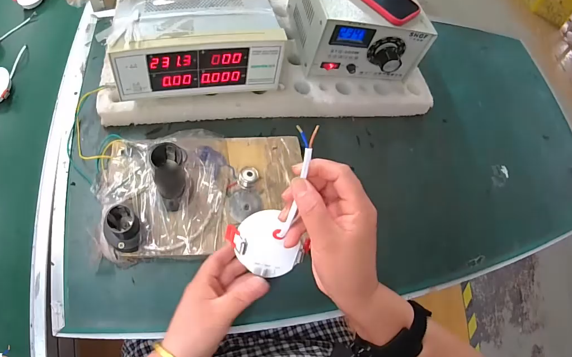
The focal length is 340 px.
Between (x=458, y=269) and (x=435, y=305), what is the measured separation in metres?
0.905

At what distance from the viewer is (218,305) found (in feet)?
1.021

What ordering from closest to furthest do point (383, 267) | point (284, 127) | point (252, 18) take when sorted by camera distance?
point (252, 18) → point (383, 267) → point (284, 127)

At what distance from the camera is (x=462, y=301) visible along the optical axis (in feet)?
4.093

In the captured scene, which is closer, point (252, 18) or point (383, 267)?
point (252, 18)

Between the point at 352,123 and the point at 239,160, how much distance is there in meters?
0.204

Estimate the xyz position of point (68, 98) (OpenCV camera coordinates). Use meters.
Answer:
(-0.355, -0.132, 0.473)

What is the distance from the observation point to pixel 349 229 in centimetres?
27.8

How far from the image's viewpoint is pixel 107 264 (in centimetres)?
38.6

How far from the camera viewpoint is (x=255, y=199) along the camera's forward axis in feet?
1.471

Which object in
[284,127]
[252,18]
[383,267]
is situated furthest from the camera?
[284,127]

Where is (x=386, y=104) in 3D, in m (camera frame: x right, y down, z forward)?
(0.170, -0.121, 0.550)

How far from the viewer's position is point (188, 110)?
46.8 cm

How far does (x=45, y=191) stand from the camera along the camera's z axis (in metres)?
0.414

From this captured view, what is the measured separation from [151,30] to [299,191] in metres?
0.261

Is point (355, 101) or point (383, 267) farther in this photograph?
point (355, 101)

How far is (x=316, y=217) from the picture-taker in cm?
28.0

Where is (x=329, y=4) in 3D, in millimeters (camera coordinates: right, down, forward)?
(66, -239, 430)

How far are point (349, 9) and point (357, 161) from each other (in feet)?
0.745

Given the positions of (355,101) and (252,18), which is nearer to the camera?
(252,18)

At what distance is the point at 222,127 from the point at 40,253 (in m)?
0.325

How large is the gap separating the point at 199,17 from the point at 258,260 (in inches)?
11.65

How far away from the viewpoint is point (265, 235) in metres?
0.345
